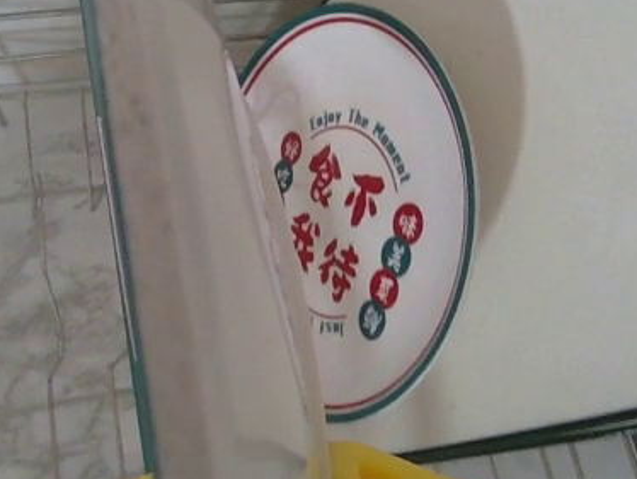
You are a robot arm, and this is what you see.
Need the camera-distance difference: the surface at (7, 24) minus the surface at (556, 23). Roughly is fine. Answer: 0.10 m.
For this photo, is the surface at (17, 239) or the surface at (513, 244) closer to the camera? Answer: The surface at (513, 244).
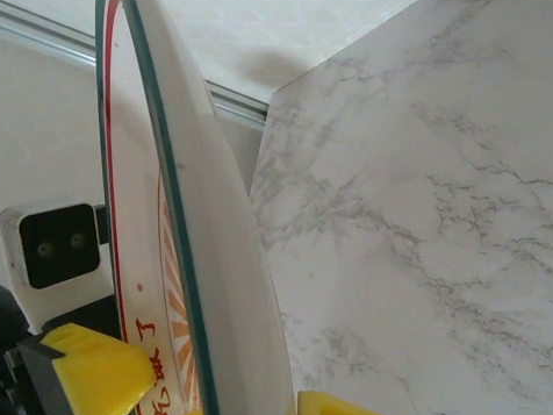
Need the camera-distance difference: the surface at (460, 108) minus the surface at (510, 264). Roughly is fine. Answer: 0.08 m.
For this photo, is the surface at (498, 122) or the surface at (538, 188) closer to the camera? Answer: The surface at (538, 188).
